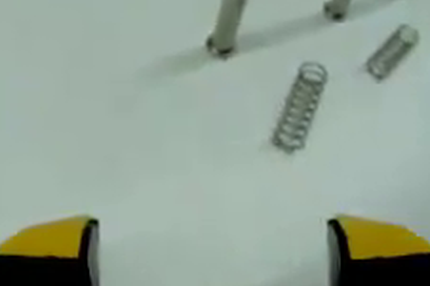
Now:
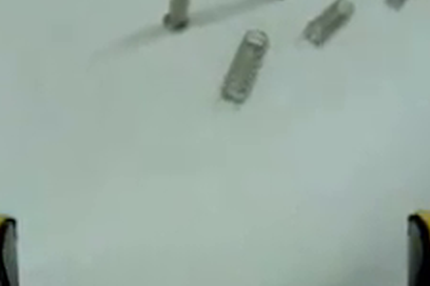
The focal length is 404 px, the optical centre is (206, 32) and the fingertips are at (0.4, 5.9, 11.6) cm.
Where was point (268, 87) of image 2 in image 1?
[325, 129]
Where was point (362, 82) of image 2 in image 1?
[426, 126]
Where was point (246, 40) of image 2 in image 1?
[302, 75]
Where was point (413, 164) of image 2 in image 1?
out of view
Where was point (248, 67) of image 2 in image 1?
[304, 108]
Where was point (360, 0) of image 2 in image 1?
[423, 27]
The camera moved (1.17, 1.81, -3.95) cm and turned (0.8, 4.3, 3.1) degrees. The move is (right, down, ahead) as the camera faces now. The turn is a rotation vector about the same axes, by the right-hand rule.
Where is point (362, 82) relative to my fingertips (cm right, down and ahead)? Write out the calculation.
In image 1: (426, 126)
Lens distortion: too large to triangulate
Estimated depth ≈ 25.9 cm
Right of the camera ≈ 10.6 cm
Down from the camera ≈ 3.4 cm
From the fingertips = (right, down, depth) − fingertips = (10.6, 3.4, 25.9) − (0.4, 5.9, 11.6) = (10.2, -2.5, 14.3) cm
Would closing now pinch that exact spot? no
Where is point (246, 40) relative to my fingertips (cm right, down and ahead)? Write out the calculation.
In image 1: (302, 75)
Lens distortion: small
Corrected for the turn = (302, 75) rotated by (-0.8, -4.3, -3.1) degrees = (273, 76)
Shift in y = 76 − 40 = 36 px
Pixels from centre = 76 − 32 = 44 px
Depth = (focal length × move down − pixels from centre × move ahead) / shift = (404 × 1.81 − 44 × (-3.95)) / 36 = (731.24 − (-173.8)) / 36 = 905.04 / 36 = 25.1 cm
Right of the camera = (x − centre x) × depth / focal length = (246 − 206) × 25.1 / 404 = 2.5 cm
Down from the camera = (y − centre y) × depth / focal length = (40 − 32) × 25.1 / 404 = 0.5 cm
From the fingertips = (right, down, depth) − fingertips = (2.5, 0.5, 25.1) − (0.4, 5.9, 11.6) = (2.1, -5.4, 13.5) cm
Would closing now pinch that exact spot? no
